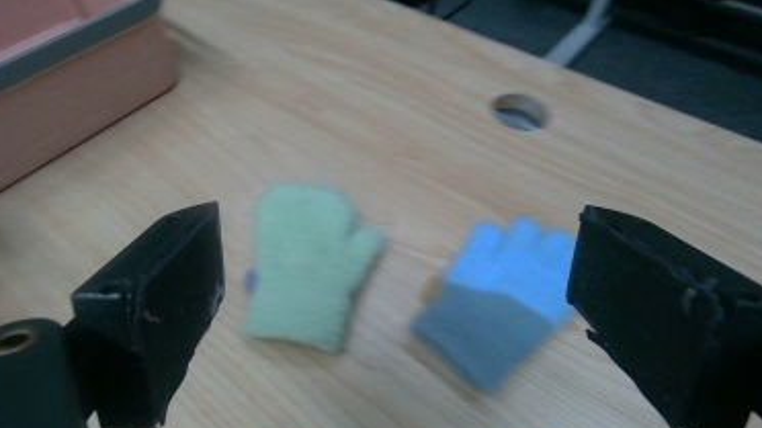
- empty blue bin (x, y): not in view
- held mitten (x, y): not found
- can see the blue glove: yep
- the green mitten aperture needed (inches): 2.9
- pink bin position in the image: (29, 68)
